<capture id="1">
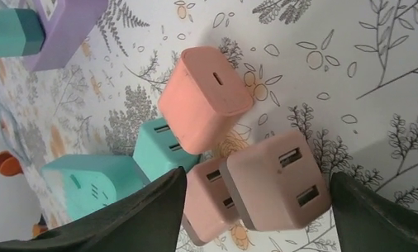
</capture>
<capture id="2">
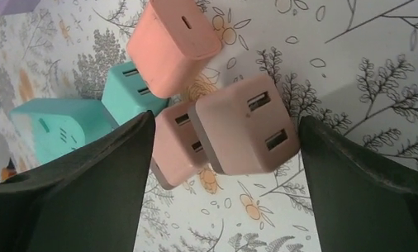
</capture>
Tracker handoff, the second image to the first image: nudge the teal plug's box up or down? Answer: down
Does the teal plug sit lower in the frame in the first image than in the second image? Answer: yes
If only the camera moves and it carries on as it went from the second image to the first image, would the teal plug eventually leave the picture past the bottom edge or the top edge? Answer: the bottom edge
